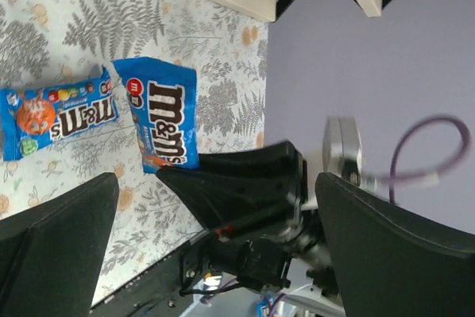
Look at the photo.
[request] open gripper how much for the blue bags at (163, 117)? Tell me briefly.
[reply] Width-wise, the blue bags at (163, 117) comes in at 2.0 in.
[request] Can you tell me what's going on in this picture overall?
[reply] A wrist-mounted or hand-held gripper camera looks over a pale surface with a floral pattern, where two blue M&M's packets are lying. A dark mechanical arm or gripper reaches in from the right, with its tip by one of the packets. Dark jaws frame the lower corners, and some cables and other dark items sit near the bottom.
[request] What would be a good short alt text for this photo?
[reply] A dark robotic gripper reaches toward blue M&M's packets on a floral-patterned surface.
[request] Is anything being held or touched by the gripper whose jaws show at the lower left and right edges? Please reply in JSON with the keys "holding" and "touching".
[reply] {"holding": null, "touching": null}
